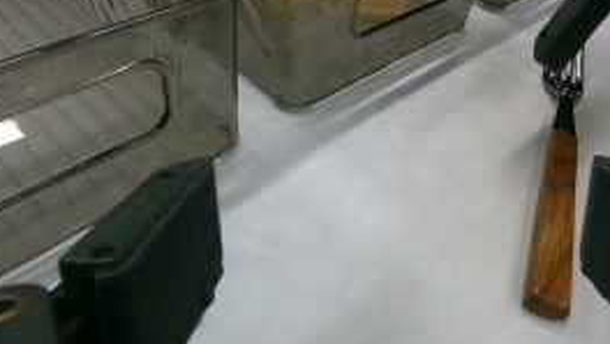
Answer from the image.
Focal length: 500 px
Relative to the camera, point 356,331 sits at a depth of 0.170 m.
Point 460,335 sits 0.170 m from the camera.
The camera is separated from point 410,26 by 0.263 m.
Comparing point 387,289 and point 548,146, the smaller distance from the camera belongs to point 387,289.
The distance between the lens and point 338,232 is 0.197 m.
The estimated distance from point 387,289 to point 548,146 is 0.110 m.
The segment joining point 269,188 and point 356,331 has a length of 0.070 m.
